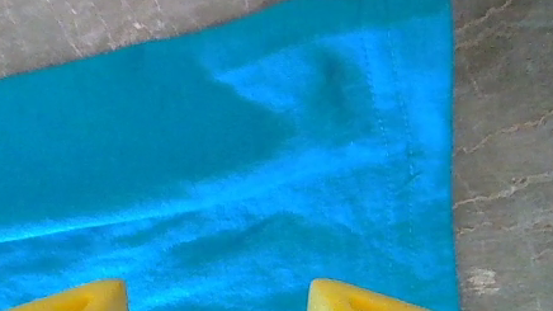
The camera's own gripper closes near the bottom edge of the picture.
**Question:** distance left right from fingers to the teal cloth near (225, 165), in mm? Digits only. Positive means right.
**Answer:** +2

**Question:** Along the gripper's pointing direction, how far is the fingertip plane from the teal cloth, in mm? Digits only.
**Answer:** 66

